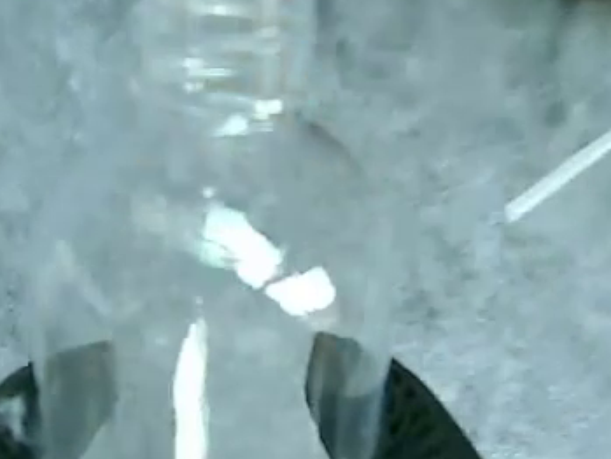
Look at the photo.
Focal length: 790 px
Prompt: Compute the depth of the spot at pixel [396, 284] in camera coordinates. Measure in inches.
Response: I'd estimate 7 inches.

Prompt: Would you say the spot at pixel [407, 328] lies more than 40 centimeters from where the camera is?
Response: no

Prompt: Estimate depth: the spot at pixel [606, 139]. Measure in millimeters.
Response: It's roughly 166 millimeters from the lens.

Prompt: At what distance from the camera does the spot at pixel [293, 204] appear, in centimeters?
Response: It's 15 centimeters away.

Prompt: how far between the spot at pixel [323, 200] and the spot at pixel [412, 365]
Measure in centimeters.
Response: Around 5 centimeters, point to point.

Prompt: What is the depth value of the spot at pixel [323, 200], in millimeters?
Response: Approximately 157 millimeters.

